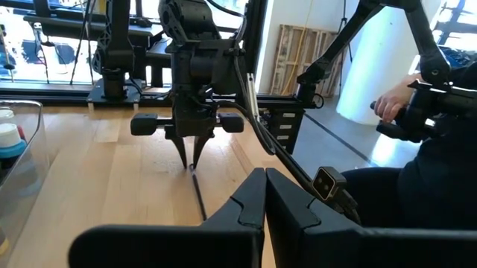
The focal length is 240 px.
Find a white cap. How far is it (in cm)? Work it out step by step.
Location: (10, 138)
Edge pixels: (10, 123), (10, 146)
Size in the image = 146 - 123 = 23 px
Real size ≈ 2.8 cm
Distance = focal length · real size / size in the image = 240 · 2.8 / 23 = 29.2 cm
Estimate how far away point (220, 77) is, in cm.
34.1
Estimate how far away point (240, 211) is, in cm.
6.6
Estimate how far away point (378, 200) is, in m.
0.688
